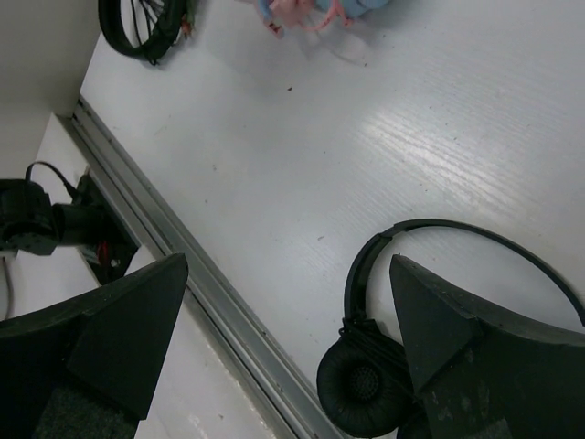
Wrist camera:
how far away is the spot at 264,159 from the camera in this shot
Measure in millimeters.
367 mm
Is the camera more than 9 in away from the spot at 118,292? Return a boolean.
False
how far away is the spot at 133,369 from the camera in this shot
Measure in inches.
4.1 in
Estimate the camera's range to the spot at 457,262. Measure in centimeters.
25.4 cm
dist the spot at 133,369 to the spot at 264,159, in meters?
0.283 m
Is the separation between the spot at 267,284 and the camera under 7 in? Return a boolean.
False
